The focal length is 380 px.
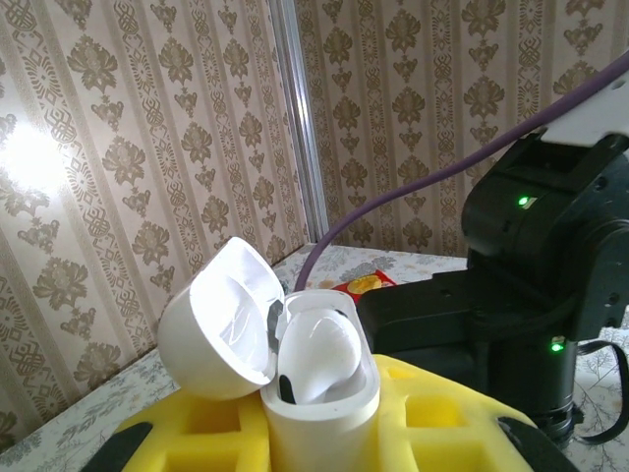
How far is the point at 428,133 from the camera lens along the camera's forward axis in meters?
0.752

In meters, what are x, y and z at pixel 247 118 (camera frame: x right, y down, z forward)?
(-0.144, -0.240, 0.778)

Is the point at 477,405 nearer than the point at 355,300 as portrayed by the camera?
Yes

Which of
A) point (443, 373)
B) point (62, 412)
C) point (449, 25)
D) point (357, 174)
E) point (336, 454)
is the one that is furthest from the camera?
point (357, 174)

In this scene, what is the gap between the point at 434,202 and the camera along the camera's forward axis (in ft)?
2.613

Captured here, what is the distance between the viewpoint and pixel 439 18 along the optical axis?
2.197ft

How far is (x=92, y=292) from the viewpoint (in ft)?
1.810

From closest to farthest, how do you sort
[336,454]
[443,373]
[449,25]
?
1. [336,454]
2. [443,373]
3. [449,25]

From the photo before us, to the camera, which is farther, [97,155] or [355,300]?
[355,300]

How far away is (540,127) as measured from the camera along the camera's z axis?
0.214 metres

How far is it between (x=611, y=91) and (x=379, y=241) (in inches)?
28.65

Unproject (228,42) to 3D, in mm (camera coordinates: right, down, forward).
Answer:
(-170, -368, 723)

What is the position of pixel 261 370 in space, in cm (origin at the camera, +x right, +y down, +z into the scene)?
(-0.9, 2.2, 6.4)

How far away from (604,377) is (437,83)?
21.12 inches

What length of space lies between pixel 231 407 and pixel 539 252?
0.158 metres

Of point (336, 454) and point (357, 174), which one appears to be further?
point (357, 174)

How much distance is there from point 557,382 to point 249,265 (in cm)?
19.4

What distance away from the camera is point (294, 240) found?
93.4cm

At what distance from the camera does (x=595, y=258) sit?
0.532 feet

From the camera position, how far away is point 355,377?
66 mm

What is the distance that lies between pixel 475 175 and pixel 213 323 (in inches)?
29.74

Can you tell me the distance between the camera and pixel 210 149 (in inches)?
27.93

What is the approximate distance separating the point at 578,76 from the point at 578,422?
1.896 feet
